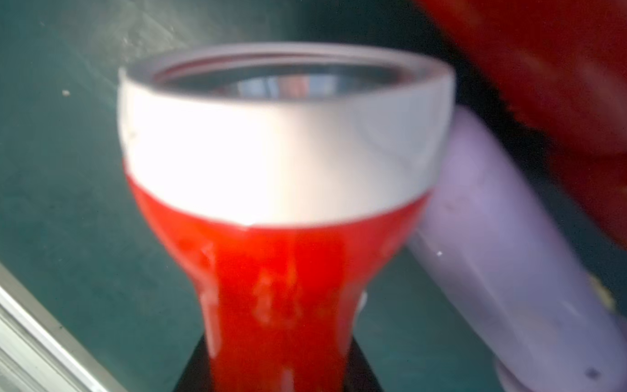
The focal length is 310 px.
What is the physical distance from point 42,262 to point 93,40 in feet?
0.351

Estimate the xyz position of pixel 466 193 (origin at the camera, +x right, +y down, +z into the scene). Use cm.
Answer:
(3.3, -0.1, 7.6)

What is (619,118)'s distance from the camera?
85 millimetres

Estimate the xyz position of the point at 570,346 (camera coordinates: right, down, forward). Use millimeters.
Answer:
(60, 33, 87)

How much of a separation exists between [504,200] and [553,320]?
0.100 ft

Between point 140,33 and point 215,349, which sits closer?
point 215,349

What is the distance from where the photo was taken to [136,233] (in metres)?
0.127

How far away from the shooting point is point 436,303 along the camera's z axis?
0.469 ft

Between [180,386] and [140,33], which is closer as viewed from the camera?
[180,386]

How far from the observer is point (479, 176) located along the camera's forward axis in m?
0.075

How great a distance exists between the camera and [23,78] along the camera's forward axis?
0.097 m

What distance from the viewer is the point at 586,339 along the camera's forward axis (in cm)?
8.7

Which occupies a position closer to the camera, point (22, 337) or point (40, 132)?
point (40, 132)

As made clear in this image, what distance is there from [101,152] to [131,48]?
0.042 m

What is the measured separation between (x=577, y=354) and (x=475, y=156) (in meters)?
0.053

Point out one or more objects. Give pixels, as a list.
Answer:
- white head ring (278, 201)

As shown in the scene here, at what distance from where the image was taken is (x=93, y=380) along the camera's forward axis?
16.5 centimetres

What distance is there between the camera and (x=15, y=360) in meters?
0.159
